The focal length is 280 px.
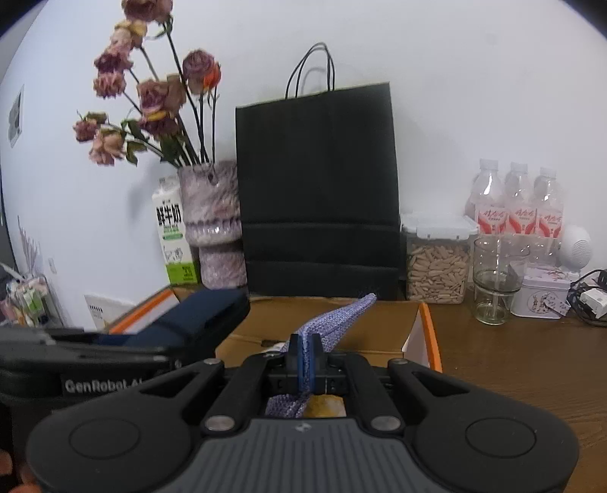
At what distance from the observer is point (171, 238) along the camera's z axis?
1.779 ft

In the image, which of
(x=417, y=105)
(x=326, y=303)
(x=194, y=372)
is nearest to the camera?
(x=194, y=372)

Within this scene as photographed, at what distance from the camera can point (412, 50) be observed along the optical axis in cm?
34.9

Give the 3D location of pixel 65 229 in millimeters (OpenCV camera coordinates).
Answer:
(-1045, -193, 892)

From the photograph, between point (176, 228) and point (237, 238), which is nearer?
point (237, 238)

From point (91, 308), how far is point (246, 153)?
1.097 m

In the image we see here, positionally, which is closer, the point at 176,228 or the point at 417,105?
the point at 417,105

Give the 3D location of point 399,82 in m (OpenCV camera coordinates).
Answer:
(0.163, -0.330, 0.384)

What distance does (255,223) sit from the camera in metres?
0.452

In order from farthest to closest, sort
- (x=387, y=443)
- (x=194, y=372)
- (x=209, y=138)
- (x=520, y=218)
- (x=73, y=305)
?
(x=73, y=305) > (x=209, y=138) > (x=520, y=218) > (x=194, y=372) > (x=387, y=443)

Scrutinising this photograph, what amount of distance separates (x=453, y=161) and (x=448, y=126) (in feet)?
0.207

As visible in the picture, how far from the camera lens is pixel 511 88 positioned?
1.015 ft

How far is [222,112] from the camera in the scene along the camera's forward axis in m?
0.500

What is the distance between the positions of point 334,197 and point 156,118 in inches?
11.67

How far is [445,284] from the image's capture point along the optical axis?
0.389m

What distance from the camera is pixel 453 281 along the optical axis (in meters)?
0.383

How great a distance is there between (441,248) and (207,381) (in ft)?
1.235

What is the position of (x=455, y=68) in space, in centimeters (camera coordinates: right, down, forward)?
(25.9, -35.3, 33.7)

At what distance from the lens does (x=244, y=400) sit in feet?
0.213

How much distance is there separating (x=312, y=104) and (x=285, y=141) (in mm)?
70

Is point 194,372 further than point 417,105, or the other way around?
point 417,105

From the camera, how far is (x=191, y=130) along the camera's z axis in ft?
1.494

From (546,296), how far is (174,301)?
0.549 meters
